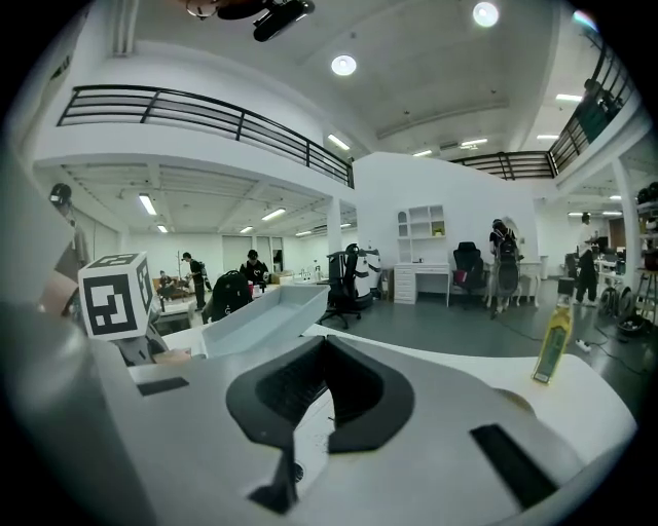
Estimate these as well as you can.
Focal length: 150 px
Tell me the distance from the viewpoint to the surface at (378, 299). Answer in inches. Maybe 120.0 inches.
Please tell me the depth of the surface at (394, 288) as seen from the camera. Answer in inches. Somewhere near 117.1 inches.
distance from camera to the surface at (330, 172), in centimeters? That's 353.9 centimeters.
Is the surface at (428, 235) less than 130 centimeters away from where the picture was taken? No
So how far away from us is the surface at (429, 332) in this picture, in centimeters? Looks like 165.0 centimeters.
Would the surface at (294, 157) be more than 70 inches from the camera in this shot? Yes
